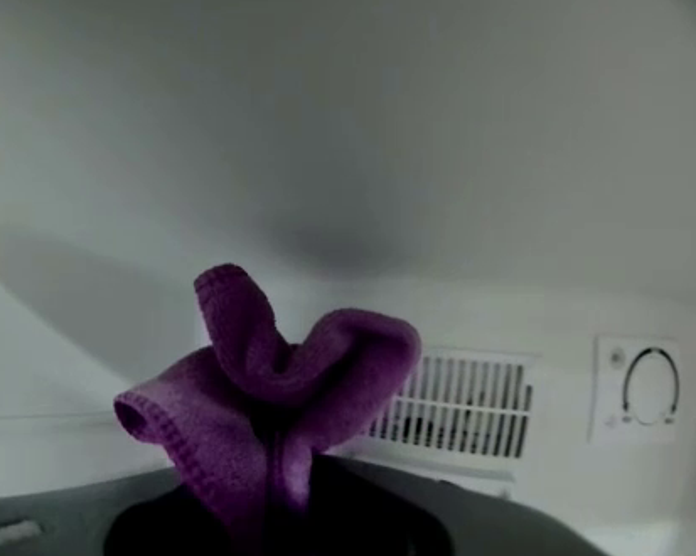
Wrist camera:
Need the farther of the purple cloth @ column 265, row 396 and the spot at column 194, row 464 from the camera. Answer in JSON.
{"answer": "purple cloth @ column 265, row 396"}
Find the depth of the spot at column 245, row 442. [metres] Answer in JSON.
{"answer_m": 0.066}
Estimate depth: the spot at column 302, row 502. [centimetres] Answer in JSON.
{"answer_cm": 6.9}
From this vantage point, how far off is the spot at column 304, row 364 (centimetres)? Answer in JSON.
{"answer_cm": 8.8}
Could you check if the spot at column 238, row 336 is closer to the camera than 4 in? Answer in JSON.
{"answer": true}
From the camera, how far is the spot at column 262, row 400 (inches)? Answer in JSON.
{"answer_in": 3.1}
